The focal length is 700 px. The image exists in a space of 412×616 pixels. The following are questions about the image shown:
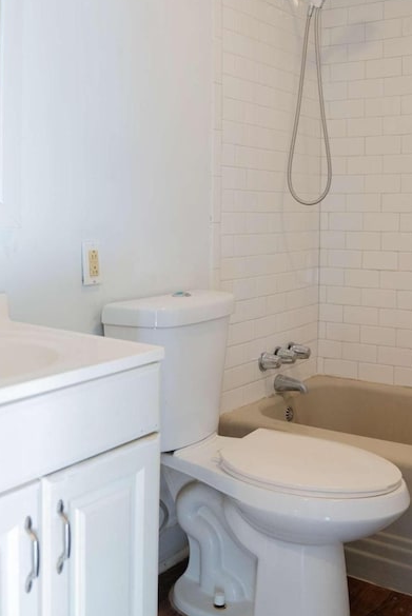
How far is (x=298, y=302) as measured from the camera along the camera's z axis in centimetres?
304

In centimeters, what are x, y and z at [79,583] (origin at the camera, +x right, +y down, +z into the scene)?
(-24, 51, 136)

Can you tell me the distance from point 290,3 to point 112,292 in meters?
1.56

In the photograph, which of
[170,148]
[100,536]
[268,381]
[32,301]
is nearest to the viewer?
[100,536]

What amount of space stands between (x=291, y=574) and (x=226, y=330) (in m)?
0.68

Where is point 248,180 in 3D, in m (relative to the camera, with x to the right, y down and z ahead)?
(0.16, -0.49, 2.63)

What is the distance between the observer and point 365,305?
3096mm

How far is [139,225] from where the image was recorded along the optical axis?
84.4 inches

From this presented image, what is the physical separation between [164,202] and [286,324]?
942mm

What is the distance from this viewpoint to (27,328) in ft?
5.43

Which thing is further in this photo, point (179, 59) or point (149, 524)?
point (179, 59)

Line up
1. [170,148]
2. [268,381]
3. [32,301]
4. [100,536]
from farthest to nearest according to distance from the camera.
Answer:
1. [268,381]
2. [170,148]
3. [32,301]
4. [100,536]

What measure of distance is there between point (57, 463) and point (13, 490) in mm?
100

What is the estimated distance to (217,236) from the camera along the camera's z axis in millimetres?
2481

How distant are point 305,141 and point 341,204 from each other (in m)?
0.33

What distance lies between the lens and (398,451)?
229 cm

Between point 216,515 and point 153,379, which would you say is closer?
point 153,379

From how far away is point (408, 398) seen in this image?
9.60ft

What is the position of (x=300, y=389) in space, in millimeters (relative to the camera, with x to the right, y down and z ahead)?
(362, 306, 2731)

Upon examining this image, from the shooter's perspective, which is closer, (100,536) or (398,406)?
(100,536)

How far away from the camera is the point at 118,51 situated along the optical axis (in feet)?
6.58

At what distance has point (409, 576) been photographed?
7.39 ft

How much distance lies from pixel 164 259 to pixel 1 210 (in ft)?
2.28
